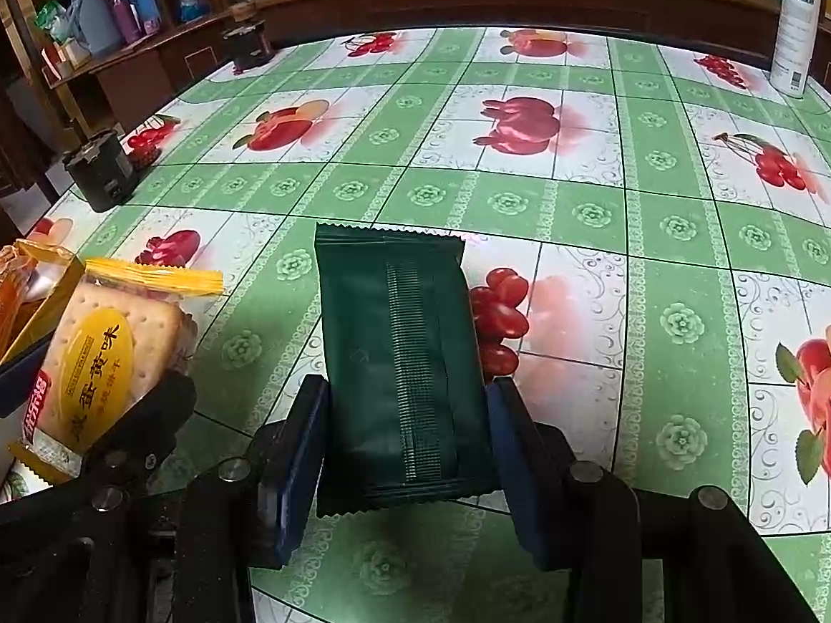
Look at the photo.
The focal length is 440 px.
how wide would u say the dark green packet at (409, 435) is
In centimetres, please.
4.4 cm

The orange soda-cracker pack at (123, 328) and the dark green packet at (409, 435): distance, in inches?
4.4 in

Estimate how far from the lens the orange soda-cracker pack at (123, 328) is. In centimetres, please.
14.0 cm

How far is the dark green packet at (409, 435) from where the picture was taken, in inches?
4.4 in

